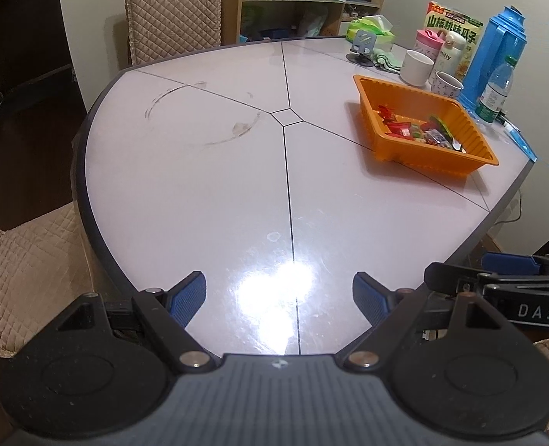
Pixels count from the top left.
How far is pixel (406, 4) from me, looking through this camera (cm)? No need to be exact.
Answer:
112cm, roughly.
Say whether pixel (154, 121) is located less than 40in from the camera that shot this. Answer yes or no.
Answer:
Yes.
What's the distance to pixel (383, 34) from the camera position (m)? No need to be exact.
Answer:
About 0.73m.
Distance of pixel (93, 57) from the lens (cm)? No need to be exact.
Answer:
Roughly 109cm from the viewpoint.
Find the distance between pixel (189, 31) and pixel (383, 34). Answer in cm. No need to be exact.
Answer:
Approximately 85cm.
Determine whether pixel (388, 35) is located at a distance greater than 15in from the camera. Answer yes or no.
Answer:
Yes.
